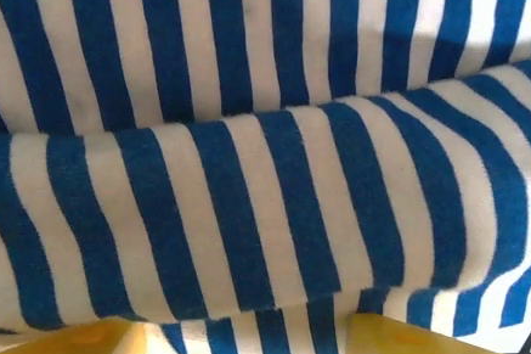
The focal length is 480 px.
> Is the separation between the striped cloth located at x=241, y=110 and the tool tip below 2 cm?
no
